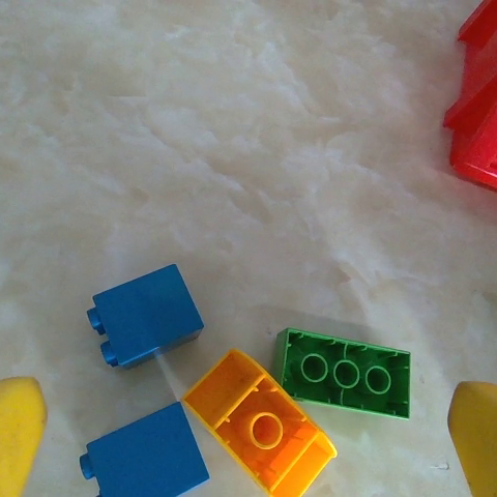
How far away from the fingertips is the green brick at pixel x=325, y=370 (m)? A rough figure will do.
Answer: approx. 0.11 m
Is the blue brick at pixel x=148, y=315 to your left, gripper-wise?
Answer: yes
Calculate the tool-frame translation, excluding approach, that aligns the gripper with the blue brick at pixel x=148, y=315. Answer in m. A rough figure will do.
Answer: 0.04 m left, then 0.03 m down
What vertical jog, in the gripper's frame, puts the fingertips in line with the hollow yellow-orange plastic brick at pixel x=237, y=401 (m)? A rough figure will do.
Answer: 0.05 m down
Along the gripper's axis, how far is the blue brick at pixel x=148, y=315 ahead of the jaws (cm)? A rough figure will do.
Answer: approx. 7 cm
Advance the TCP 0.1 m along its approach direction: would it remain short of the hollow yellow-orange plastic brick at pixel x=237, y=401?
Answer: no
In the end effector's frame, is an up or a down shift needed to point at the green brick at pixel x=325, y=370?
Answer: down
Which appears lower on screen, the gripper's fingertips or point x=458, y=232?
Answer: the gripper's fingertips
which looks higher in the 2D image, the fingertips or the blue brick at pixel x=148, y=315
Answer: the blue brick at pixel x=148, y=315
